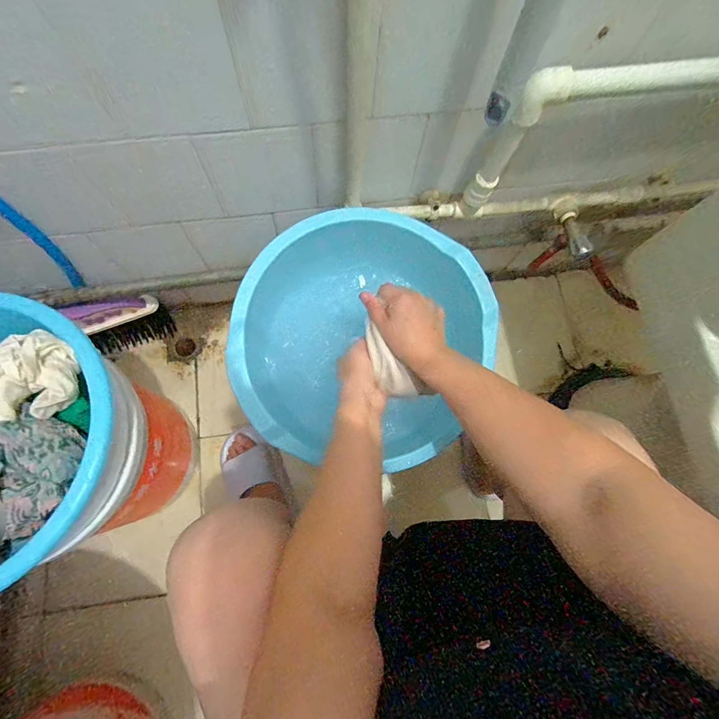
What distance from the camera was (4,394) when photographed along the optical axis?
1.173 ft

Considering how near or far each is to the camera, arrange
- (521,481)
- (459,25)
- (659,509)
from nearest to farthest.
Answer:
(659,509), (521,481), (459,25)

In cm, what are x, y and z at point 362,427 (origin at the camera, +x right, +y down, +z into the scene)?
(0.3, 7.5, 39.0)

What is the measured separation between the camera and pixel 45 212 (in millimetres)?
524

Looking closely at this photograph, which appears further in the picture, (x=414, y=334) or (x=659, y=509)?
(x=414, y=334)

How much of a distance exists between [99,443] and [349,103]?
476mm

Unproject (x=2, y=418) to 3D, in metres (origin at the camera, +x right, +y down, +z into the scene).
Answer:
(-0.362, 0.060, 0.353)

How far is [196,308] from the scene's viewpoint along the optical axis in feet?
2.781

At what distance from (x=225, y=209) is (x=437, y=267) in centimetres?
34.9

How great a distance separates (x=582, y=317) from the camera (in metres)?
0.861

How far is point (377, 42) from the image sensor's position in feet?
1.278

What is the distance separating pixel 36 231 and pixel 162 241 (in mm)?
171

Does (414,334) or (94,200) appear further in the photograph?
(94,200)

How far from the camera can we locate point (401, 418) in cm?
52.6

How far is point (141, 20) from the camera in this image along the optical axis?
0.370m

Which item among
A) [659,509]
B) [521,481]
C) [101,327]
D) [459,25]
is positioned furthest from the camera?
[101,327]

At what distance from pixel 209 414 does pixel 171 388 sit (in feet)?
0.345

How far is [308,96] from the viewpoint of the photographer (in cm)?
42.9

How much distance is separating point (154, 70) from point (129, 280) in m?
0.392

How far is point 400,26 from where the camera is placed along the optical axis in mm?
387

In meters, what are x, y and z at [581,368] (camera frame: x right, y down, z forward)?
(0.521, 0.023, 0.869)

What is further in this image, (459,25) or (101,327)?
(101,327)

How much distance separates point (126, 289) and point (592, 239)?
94.9cm
